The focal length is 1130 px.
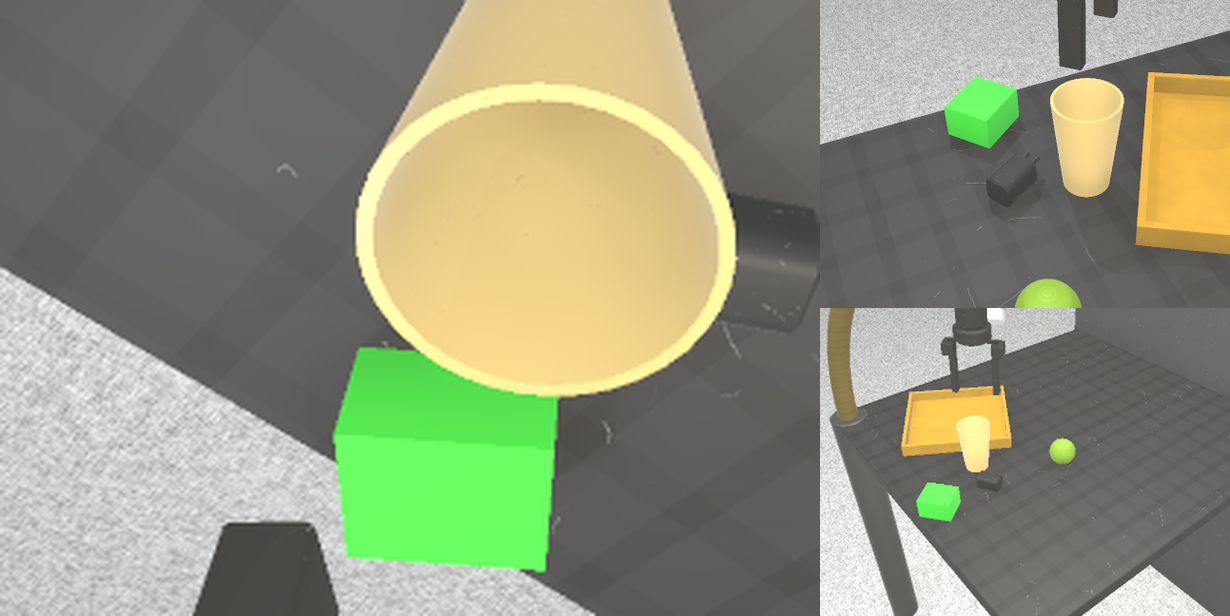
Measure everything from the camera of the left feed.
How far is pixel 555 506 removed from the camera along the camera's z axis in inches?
16.22

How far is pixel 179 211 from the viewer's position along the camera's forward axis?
355 mm

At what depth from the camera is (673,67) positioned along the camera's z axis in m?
0.218

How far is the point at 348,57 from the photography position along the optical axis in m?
0.313

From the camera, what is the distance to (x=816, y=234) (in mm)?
299

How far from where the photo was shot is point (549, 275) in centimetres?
25.3

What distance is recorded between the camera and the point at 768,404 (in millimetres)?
366

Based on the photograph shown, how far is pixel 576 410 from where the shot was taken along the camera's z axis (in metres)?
0.381

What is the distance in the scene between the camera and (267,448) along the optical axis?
1.603 metres
